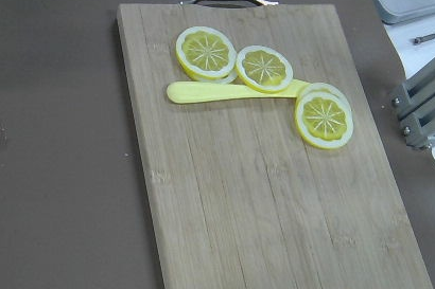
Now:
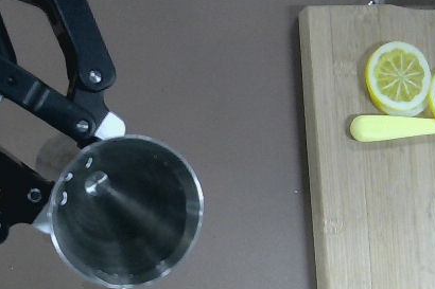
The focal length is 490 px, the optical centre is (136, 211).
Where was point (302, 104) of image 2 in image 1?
[127, 82]
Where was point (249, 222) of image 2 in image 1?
[81, 182]
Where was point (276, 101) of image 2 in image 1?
[101, 80]
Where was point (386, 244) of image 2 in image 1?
[217, 194]
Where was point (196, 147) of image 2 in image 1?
[25, 116]
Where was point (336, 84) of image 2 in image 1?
[151, 60]
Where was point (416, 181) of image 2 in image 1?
[238, 139]
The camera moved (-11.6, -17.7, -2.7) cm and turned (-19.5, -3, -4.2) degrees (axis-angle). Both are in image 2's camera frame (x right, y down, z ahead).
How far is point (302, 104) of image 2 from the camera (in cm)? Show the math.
Match in image 1: (127, 82)
Lens distortion: small
Corrected for the turn = (127, 82) rotated by (19.5, 3, 4.2) degrees = (172, -122)
Parallax in y = -122 - 104 = -226 px
Pixels from centre = -122 - 211 = -333 px
Depth = (focal length * move down - pixels from centre * move ahead) / parallax = (490 * (-17.7) - (-333) * (-2.7)) / (-226) = (-8673 - 899.1) / (-226) = -9572.1 / (-226) = 42.4 cm
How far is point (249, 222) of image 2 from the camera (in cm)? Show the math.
Match in image 1: (81, 182)
Lens distortion: small
Corrected for the turn = (81, 182) rotated by (19.5, 3, 4.2) degrees = (112, 1)
Parallax in y = 1 - 222 = -221 px
Pixels from centre = 1 - 211 = -210 px
Depth = (focal length * move down - pixels from centre * move ahead) / parallax = (490 * (-17.7) - (-210) * (-2.7)) / (-221) = (-8673 - 567) / (-221) = -9240 / (-221) = 41.8 cm
